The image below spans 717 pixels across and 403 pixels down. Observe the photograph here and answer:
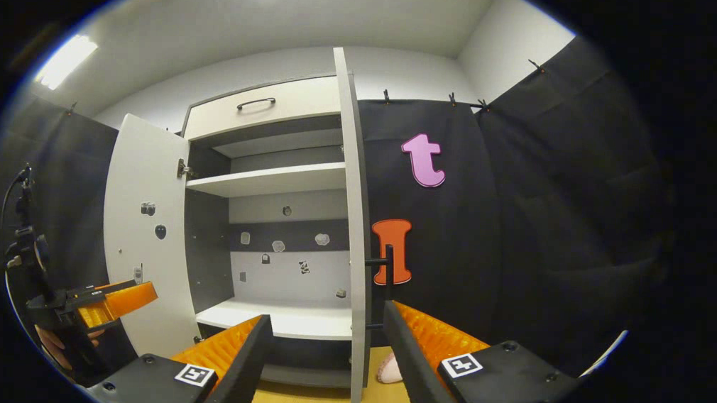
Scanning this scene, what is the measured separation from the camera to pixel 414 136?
0.778 m

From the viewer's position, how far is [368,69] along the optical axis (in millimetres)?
1239

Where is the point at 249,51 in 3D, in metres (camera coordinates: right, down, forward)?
(-0.771, -1.380, 1.257)

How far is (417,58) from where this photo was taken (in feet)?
4.225

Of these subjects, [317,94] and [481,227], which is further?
[481,227]

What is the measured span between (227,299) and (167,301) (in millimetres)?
271

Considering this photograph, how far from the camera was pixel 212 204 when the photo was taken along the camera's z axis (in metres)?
0.550

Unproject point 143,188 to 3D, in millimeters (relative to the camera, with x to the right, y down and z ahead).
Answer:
(-427, -43, 304)

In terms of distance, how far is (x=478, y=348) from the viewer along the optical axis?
7.0 centimetres

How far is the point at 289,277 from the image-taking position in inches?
24.31

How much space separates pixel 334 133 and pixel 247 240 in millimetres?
442

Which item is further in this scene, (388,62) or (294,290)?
(388,62)

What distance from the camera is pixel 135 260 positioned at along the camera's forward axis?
26.0cm

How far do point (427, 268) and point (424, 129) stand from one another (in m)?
0.554

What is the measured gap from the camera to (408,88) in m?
1.214

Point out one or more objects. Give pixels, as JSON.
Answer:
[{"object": "stand", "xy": [24, 240]}]

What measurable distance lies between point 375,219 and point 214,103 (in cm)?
59.6

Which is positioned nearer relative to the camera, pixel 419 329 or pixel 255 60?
pixel 419 329
